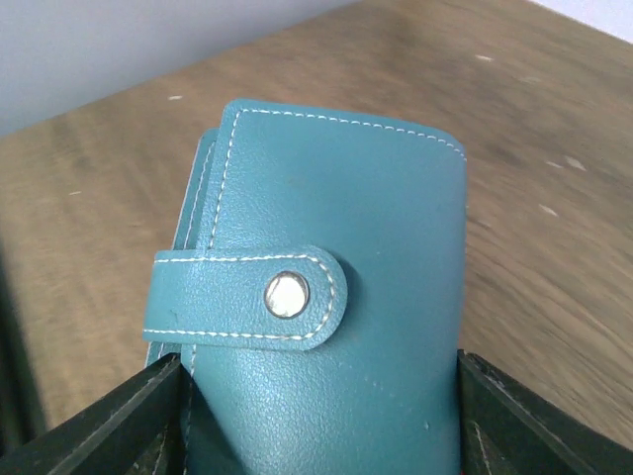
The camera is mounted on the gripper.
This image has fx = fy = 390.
Along the viewing direction, how far away is the point at <342, 33>?
[A] 233 centimeters
[B] 109 centimeters
[C] 51 centimeters
[D] 24 centimeters
C
depth from camera for the point at <178, 35>
[A] 99 centimeters
[B] 26 centimeters
[C] 50 centimeters
C
Which one is closer to the lens, the point at <344, 251> or the point at <61, 81>, in this image?
[A] the point at <61, 81>
[B] the point at <344, 251>
B
Is the point at <232, 237> out past 20 centimeters from the camera?
[A] Yes
[B] No
B
I'm checking: the point at <411, 288> further than 19 centimeters from the camera?
[A] Yes
[B] No
B
Tell me the distance from the viewpoint to the point at <196, 368>.
[A] 4 centimeters
[B] 8 centimeters
B
